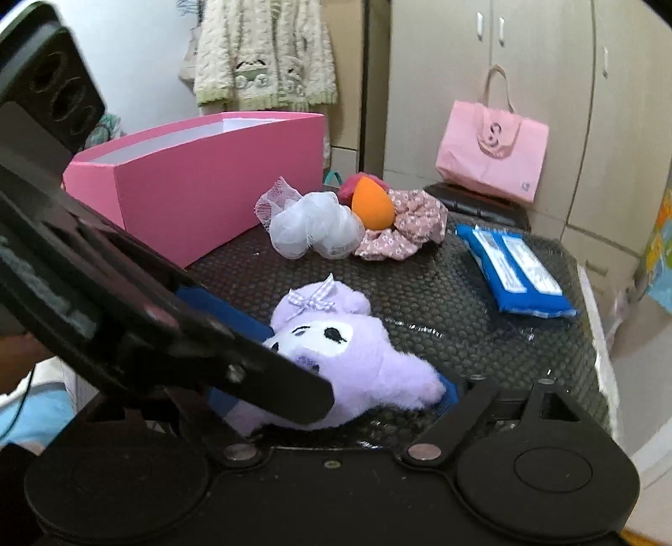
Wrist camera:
Q1. Is the pink box seen at x=202, y=185 farther from the camera than the plush seen at x=357, y=353, or is it the other way around?
A1. The pink box, by depth.

Q2. Is point x=254, y=299 farther from the camera than point x=551, y=169, or is it the other way around?
A2. Point x=551, y=169, by depth.

Q3. Is point x=198, y=423 farther from the camera than point x=330, y=445, or is it the other way around?
A3. Point x=330, y=445, by depth.

Q4. Is point x=260, y=128 farther from the camera than point x=450, y=421, or is it the other way around?
A4. Point x=260, y=128, by depth.

